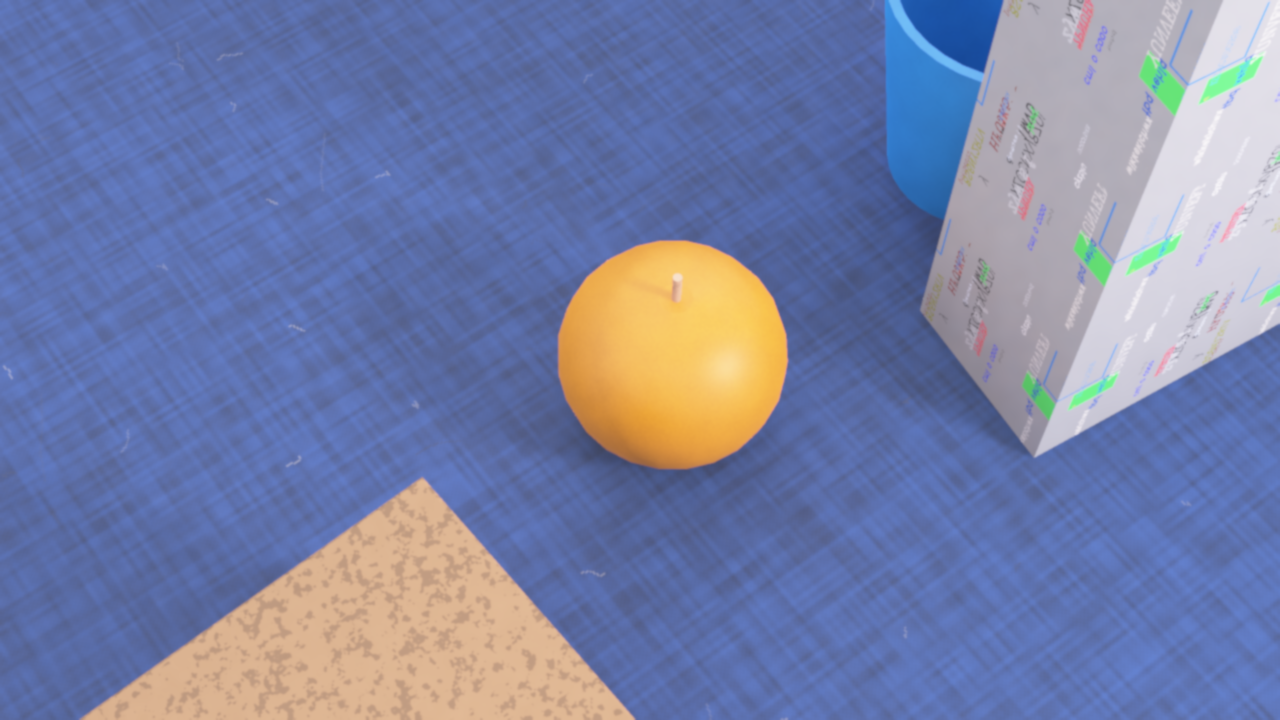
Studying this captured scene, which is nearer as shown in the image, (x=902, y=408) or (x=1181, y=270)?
(x=1181, y=270)

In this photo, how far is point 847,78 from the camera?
2.071 ft

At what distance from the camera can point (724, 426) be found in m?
0.523

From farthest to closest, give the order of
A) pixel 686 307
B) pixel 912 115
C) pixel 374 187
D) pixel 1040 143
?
pixel 374 187
pixel 912 115
pixel 686 307
pixel 1040 143

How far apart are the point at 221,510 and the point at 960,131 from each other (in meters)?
0.232

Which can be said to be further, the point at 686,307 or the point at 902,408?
the point at 902,408

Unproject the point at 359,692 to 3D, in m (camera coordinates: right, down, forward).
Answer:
(-0.062, 0.073, 0.435)

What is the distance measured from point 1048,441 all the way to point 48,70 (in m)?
0.330

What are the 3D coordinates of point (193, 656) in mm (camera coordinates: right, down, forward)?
(-99, 66, 438)

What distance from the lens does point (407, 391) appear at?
569 mm

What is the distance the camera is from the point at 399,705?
433 millimetres

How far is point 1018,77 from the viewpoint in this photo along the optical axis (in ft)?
1.565

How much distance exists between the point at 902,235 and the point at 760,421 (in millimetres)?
98

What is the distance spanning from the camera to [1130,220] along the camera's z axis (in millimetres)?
461

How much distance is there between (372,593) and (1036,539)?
199mm

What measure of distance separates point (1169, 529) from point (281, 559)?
0.808ft

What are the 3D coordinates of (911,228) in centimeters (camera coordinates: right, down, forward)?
(8.3, -4.0, 60.2)

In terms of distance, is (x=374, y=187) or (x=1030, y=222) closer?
(x=1030, y=222)

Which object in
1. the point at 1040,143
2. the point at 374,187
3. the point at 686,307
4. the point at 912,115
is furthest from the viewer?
the point at 374,187

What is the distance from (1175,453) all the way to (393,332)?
22.8cm

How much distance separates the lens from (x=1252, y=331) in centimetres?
57.9

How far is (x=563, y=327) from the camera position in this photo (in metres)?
0.537

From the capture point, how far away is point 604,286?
52.7 centimetres
